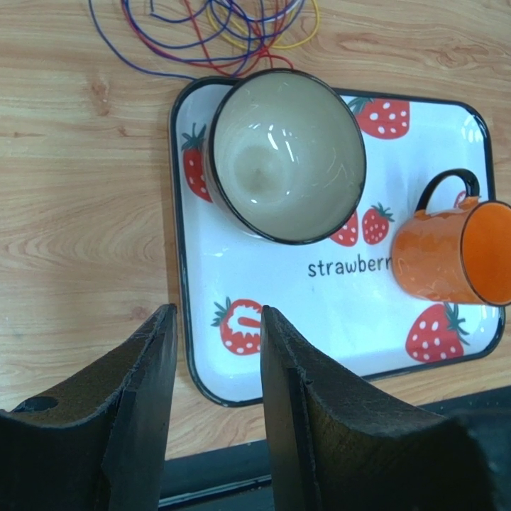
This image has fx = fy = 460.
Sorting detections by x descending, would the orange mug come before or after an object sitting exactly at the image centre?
Before
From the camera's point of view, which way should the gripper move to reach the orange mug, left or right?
Right
